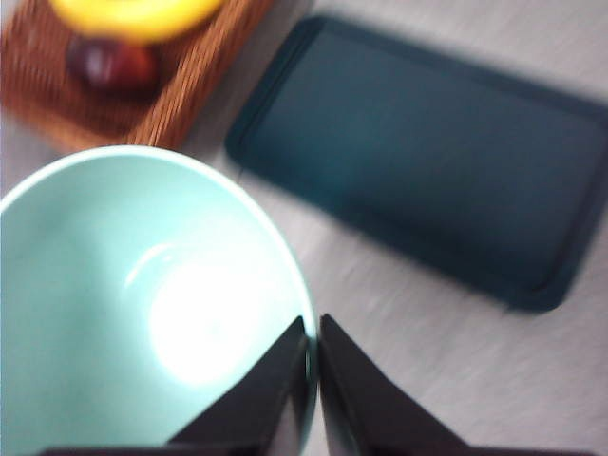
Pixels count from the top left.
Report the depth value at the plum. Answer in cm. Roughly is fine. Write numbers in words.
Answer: Thirty-two centimetres.
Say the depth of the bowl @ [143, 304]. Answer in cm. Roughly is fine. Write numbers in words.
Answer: Seventeen centimetres.
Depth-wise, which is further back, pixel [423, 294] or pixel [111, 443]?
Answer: Pixel [423, 294].
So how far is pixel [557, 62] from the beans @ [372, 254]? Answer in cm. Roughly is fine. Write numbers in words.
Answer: Not in this picture.
